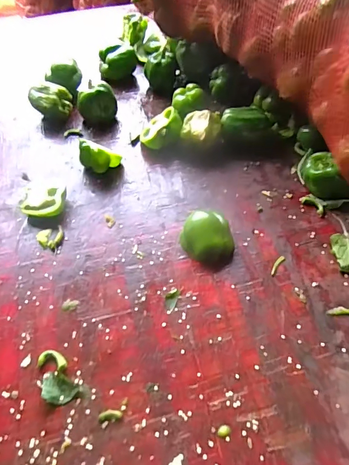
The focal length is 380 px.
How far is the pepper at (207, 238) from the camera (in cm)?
56.6
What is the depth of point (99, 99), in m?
0.707
